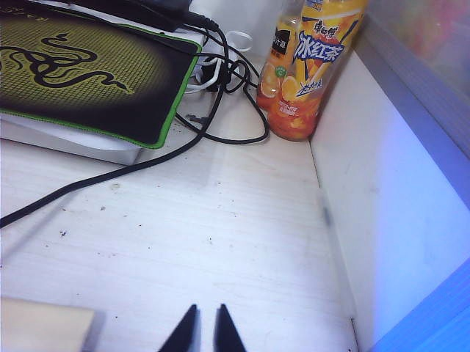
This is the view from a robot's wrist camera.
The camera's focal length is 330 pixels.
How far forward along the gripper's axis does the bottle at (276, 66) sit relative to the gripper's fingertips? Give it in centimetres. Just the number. 40.7
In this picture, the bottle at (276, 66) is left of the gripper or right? right
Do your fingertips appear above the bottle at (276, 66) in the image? no
